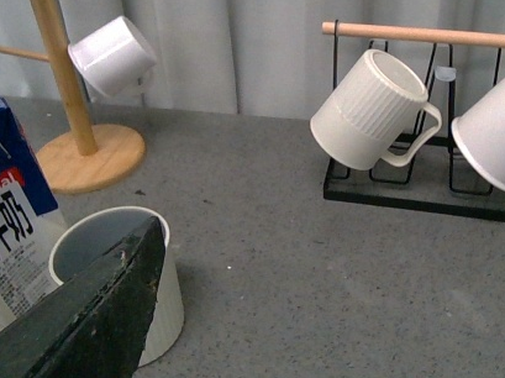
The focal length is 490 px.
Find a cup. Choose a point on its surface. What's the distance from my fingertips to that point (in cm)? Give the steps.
Where the fingertips would meet: at (354, 230), depth ≈ 10.0 cm
Cup: at (379, 98), depth ≈ 44.9 cm
Ahead = object depth − fingertip depth = 44.9 − 10.0 = 34.9 cm
Right of the fingertips ≈ 5.0 cm
Down from the fingertips ≈ -4.2 cm
Distance = √(ahead² + right² + down²) = √(34.9² + 5.0² + (-4.2)²) = 35.5 cm
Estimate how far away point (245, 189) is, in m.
0.556
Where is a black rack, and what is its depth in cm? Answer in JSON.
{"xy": [440, 182], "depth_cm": 55.9}
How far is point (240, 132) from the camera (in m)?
0.657
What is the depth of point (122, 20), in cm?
53.5
